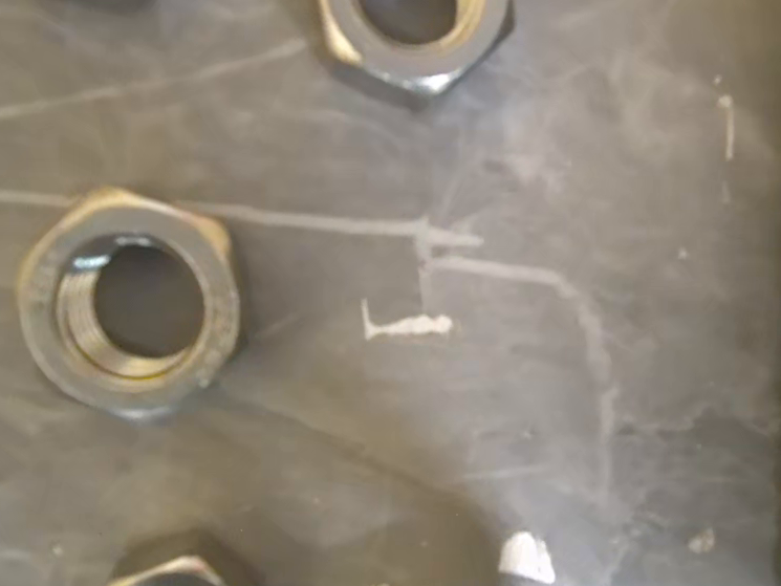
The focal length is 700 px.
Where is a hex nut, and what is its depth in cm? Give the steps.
Pixel: (130, 385)
Edge pixels: (96, 407), (161, 203)
Size in pixels = sqrt((161 - 96)^2 + (407 - 203)^2) = 214 px
Physical size ≈ 2.4 cm
Distance = focal length * physical size / size in pixels = 700 * 2.4 / 214 = 7.9 cm
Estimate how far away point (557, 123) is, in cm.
10.2
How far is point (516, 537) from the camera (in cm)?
10.8
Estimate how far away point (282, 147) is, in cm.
9.4
